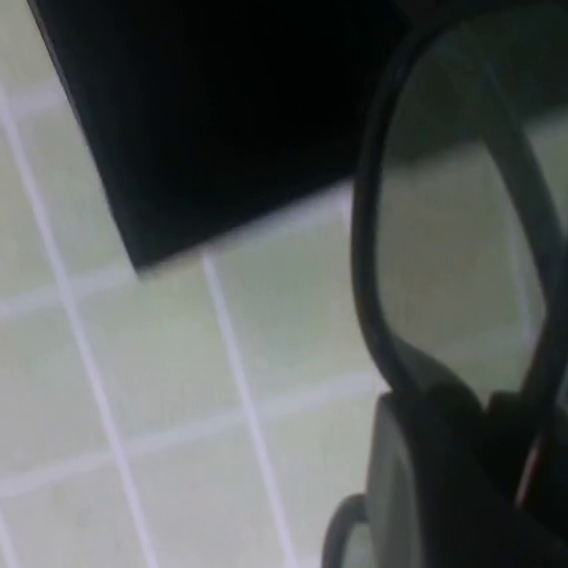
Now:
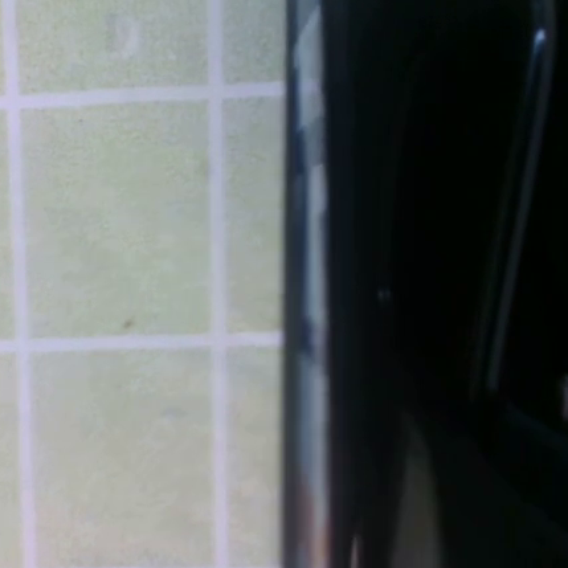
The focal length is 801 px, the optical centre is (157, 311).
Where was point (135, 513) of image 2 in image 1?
out of view
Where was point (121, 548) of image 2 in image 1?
out of view
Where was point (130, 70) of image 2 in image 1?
out of view
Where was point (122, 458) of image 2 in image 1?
out of view
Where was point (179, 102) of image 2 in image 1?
out of view
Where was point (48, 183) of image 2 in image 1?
out of view
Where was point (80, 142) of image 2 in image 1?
out of view
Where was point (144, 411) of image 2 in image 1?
out of view
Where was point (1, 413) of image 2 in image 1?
out of view
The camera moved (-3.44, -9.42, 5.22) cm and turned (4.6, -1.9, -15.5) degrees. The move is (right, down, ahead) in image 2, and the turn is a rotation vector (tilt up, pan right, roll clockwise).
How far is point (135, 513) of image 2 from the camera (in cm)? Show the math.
Match in image 1: out of view, so can't triangulate
Depth ≈ 16.4 cm
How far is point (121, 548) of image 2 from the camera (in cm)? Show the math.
Match in image 1: out of view, so can't triangulate
Depth ≈ 16.5 cm
